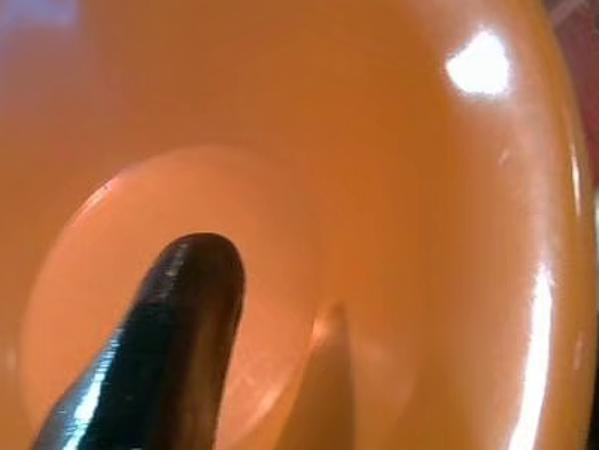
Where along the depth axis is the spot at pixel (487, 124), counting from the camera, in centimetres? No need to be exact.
8 centimetres
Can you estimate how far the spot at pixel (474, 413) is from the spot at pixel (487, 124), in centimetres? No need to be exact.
4 centimetres
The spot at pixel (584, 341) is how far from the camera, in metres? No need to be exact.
0.06 metres
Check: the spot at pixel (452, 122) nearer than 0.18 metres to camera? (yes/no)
Yes
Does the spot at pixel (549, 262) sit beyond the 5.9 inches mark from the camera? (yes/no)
No
